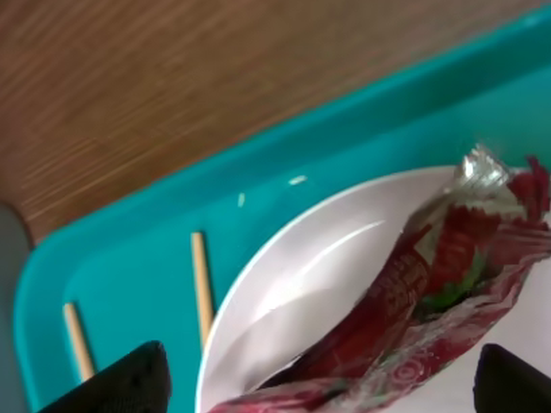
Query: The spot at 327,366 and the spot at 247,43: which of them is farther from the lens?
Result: The spot at 247,43
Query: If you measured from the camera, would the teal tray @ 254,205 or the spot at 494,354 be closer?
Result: The spot at 494,354
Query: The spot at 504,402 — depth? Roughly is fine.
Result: Approx. 3 in
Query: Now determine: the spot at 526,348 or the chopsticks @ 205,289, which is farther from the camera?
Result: The chopsticks @ 205,289
